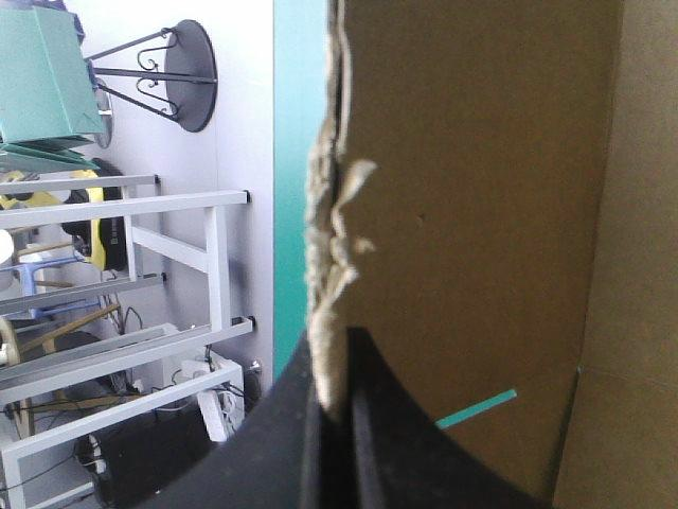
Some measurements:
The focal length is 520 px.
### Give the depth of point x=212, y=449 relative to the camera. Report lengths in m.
2.446 metres

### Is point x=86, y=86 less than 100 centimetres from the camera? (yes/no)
no

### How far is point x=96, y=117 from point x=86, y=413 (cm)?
209.3 centimetres

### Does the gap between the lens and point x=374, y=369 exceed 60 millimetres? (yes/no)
yes

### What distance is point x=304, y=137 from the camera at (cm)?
56.0 centimetres

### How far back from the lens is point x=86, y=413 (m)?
3.255 metres

